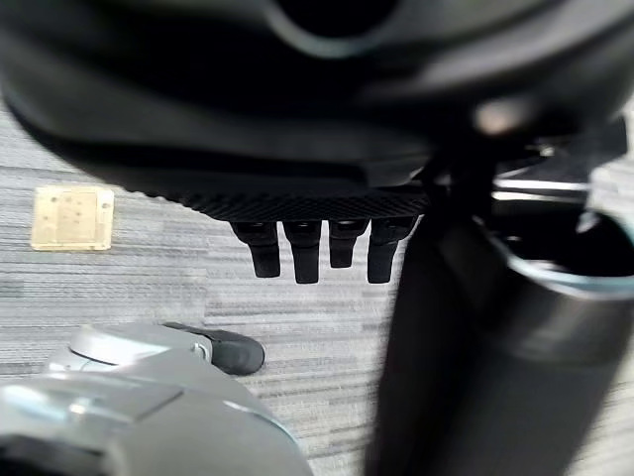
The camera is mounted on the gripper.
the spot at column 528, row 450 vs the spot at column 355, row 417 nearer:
The spot at column 528, row 450.
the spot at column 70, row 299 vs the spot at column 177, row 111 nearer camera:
The spot at column 177, row 111.
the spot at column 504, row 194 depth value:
2.4 inches.
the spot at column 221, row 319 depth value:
22.0 inches.
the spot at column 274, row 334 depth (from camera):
22.9 inches.
